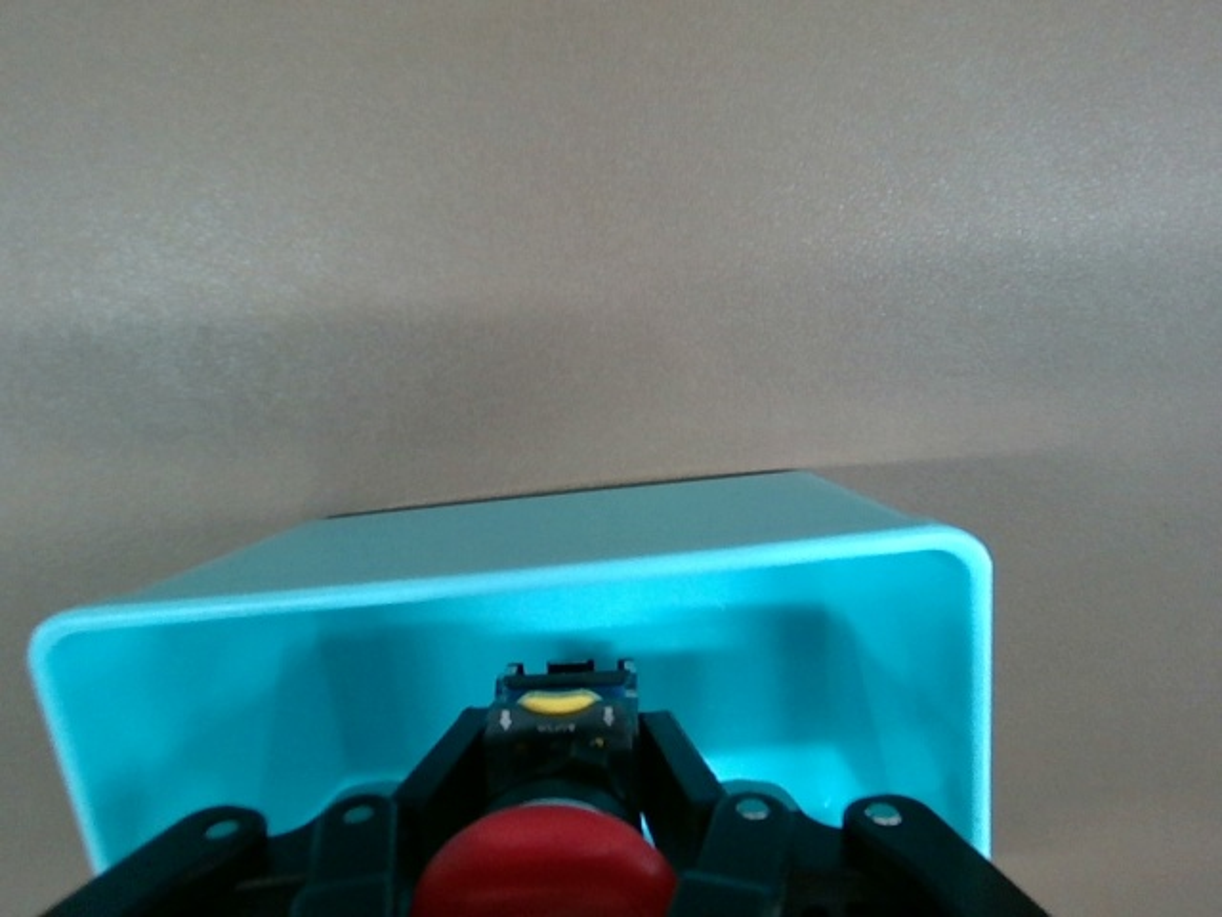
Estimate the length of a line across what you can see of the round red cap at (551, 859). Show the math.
Physical size ≈ 3.2 cm
Endpoints: (432, 859), (665, 859)
Size in pixels = 665 - 432 = 233 px
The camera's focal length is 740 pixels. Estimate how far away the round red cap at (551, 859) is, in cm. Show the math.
Distance from the camera = focal length × physical size / size in pixels = 740 × 3.2 / 233 = 10.2 cm
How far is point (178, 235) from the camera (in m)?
0.164
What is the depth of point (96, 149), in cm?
16.0
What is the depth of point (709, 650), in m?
0.183
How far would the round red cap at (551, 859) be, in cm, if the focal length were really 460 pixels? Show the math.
Distance from the camera = focal length × physical size / size in pixels = 460 × 3.2 / 233 = 6.3 cm
